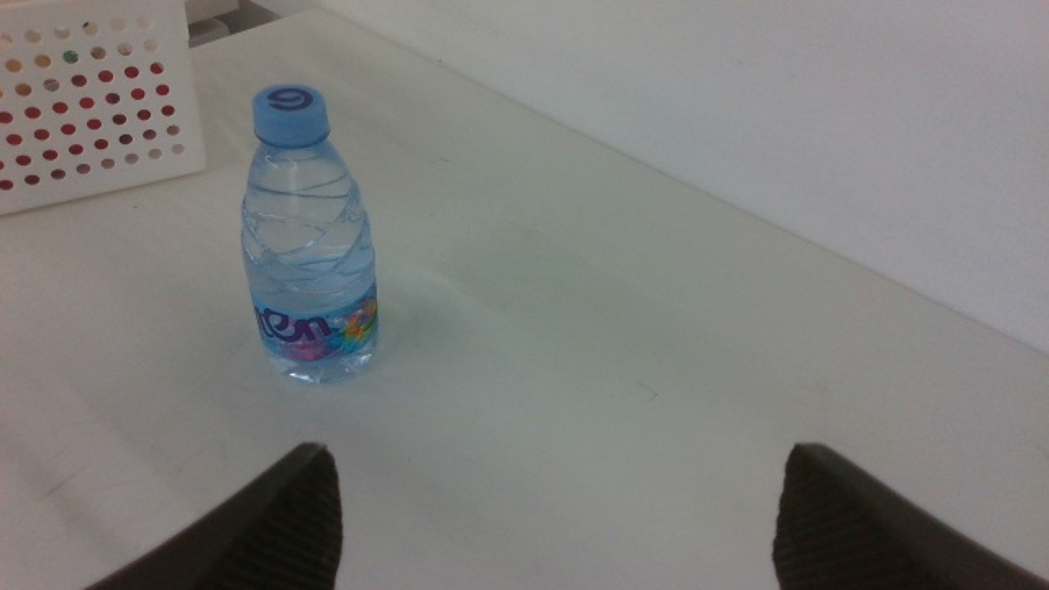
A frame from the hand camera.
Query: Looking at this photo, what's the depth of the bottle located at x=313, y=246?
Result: ~35.7 centimetres.
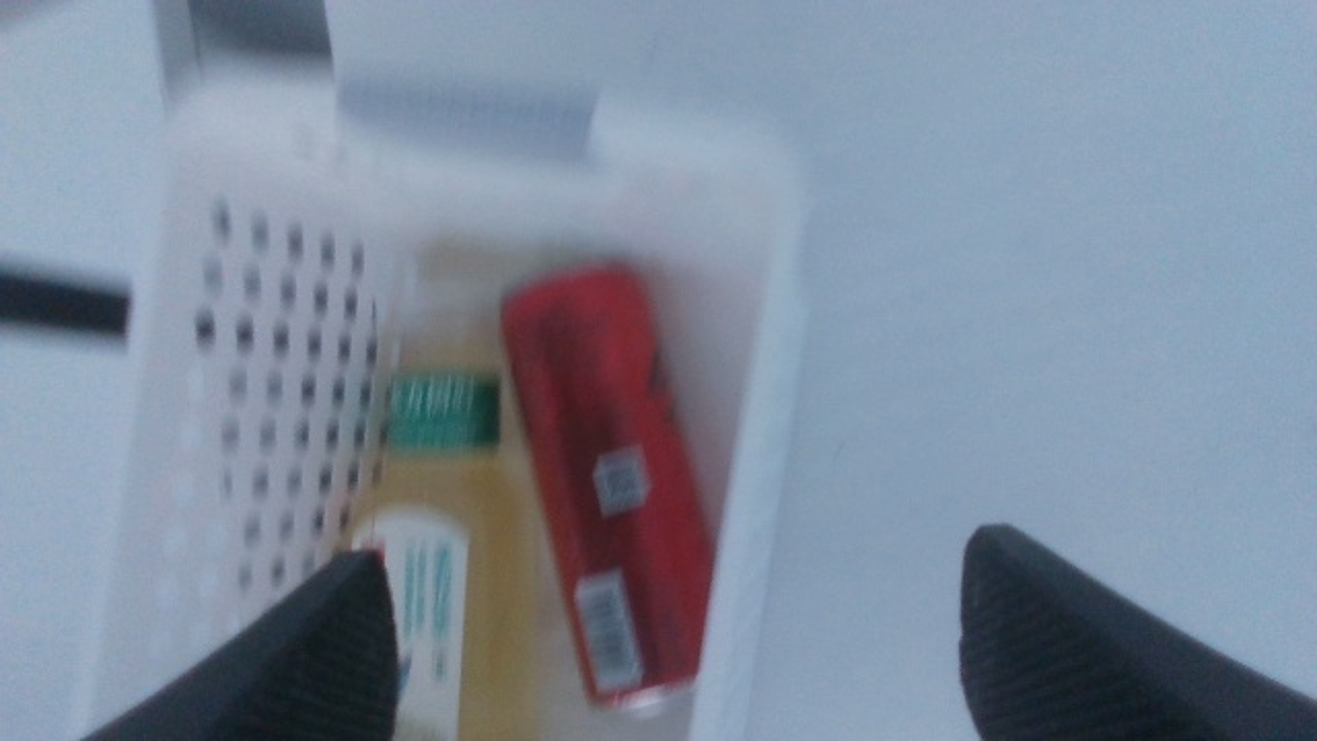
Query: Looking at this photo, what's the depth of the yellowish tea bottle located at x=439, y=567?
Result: ~32.5 centimetres.
